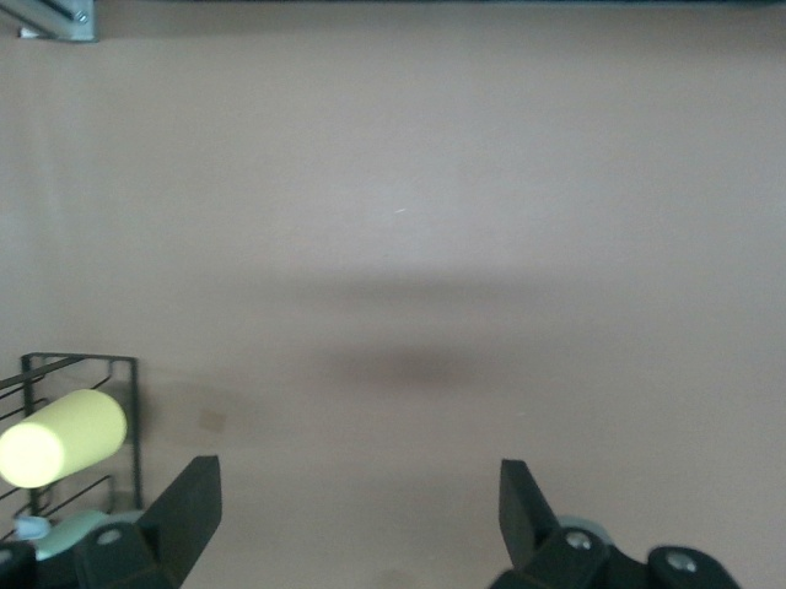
how far left or right do the fingers have to go to be in line with the yellow cup @ <77, 430>
Measure in millimeters. No need to be exact. Tell me briefly.
Answer: Roughly 275 mm to the left.
How far is it, along the gripper's heading, from the fingertips to the yellow cup @ <77, 430>, in millimeters? No need to be exact. Tell me briefly.
Answer: Around 256 mm to go.
